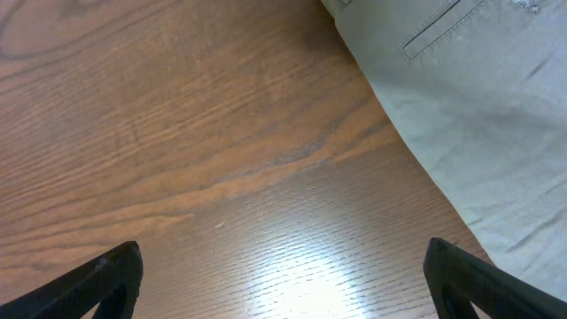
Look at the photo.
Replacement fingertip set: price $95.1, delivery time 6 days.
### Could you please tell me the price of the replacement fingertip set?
The replacement fingertip set costs $95.1.

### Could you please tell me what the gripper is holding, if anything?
Nothing, it is empty.

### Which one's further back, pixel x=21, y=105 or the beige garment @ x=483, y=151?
pixel x=21, y=105

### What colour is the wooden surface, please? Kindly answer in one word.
Brown

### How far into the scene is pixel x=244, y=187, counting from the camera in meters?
0.266m

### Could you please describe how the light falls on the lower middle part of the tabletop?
A bright, whitish glare reflects off the tabletop there.

